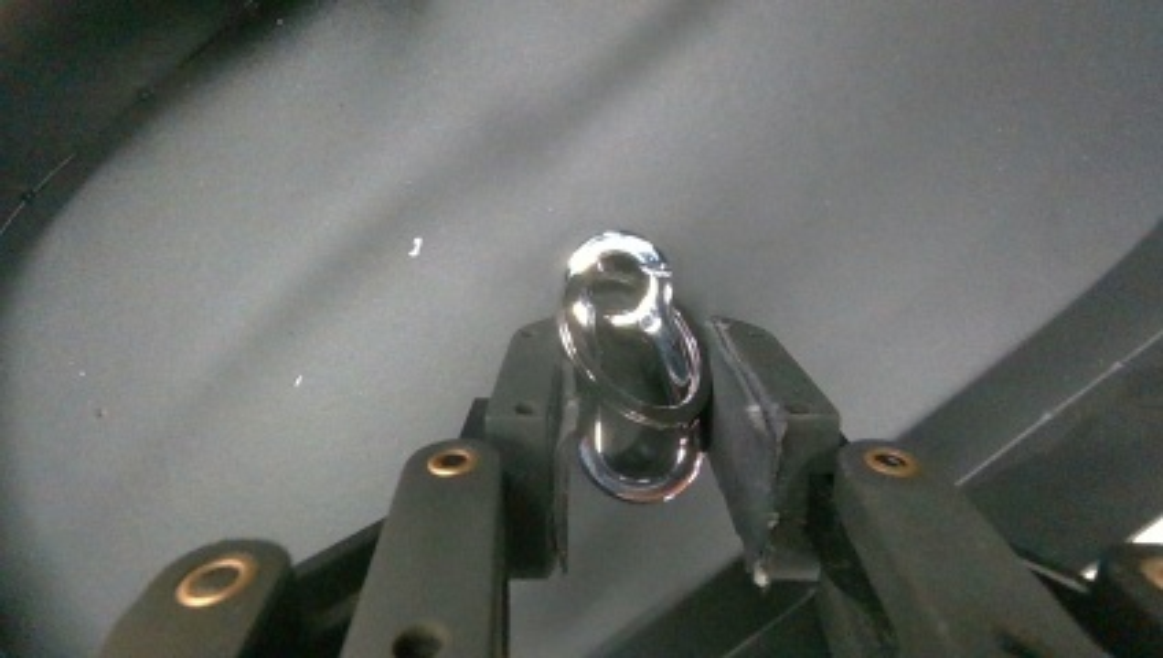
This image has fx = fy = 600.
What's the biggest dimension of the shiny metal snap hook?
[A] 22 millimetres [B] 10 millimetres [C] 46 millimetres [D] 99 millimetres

[C] 46 millimetres

